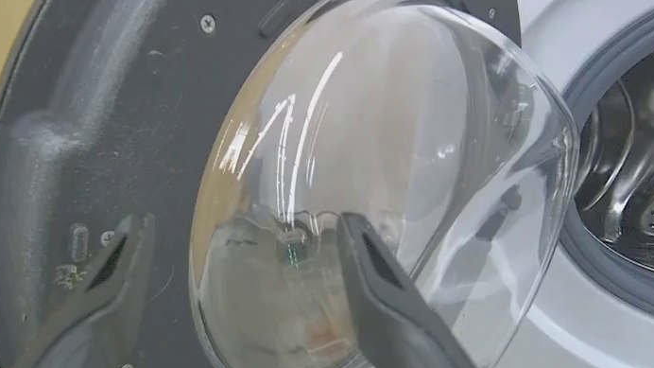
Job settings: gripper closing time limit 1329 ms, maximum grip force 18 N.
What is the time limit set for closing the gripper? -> 1329 ms
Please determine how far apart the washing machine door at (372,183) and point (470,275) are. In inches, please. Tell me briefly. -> Around 3.9 in, point to point.
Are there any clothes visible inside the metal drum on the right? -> No, no clothes can be seen in the visible part of the drum.
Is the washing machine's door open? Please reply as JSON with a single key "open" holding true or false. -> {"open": true}
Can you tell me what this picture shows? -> A close view of an open washing machine door with a clear, bulging window and a dark grey frame, with two dark gripper fingers in front and part of the metal drum at the right.
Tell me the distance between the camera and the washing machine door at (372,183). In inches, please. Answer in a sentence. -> That's 10.1 in.
